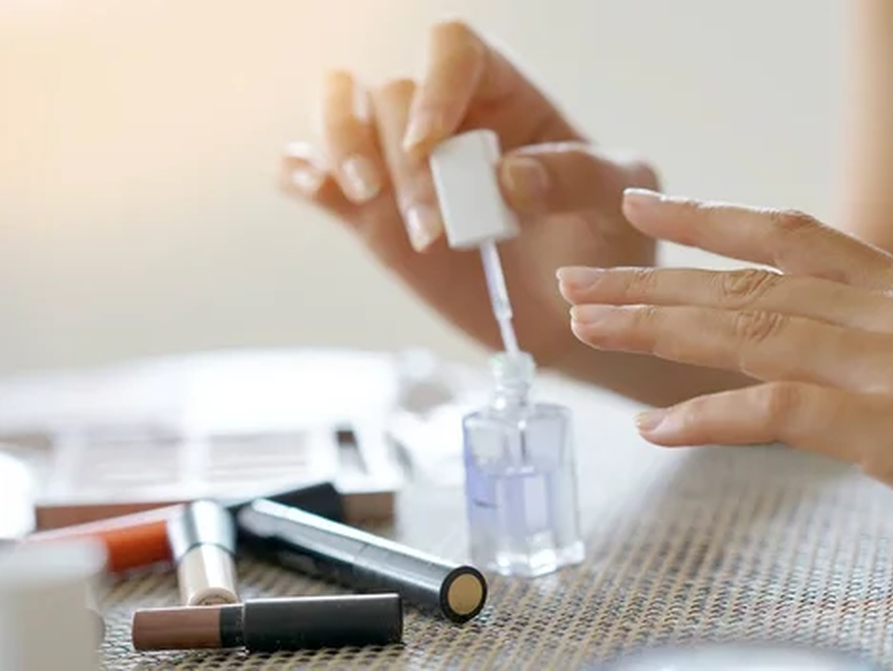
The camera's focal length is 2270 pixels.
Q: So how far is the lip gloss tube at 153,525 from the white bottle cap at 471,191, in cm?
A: About 14.6 cm apart.
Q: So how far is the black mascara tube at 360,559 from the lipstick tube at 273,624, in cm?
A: About 5.2 cm apart.
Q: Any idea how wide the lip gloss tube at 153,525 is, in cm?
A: That'd be about 1.6 cm.
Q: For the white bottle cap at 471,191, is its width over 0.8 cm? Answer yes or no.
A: Yes
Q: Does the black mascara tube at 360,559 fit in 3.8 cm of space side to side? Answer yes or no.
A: Yes
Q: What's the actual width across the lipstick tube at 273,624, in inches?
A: About 0.5 in across.
